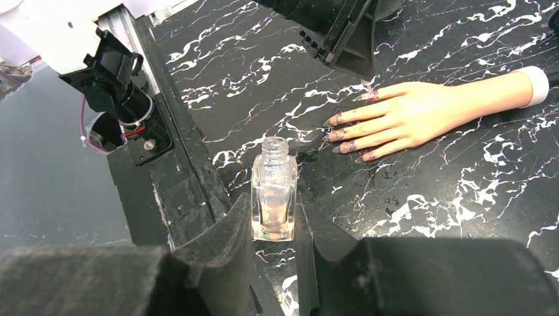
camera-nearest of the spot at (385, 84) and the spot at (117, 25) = the spot at (385, 84)
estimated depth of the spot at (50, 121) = 21.4 inches
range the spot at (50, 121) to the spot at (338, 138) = 21.4 inches
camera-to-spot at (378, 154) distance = 14.7 inches
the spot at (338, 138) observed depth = 15.5 inches
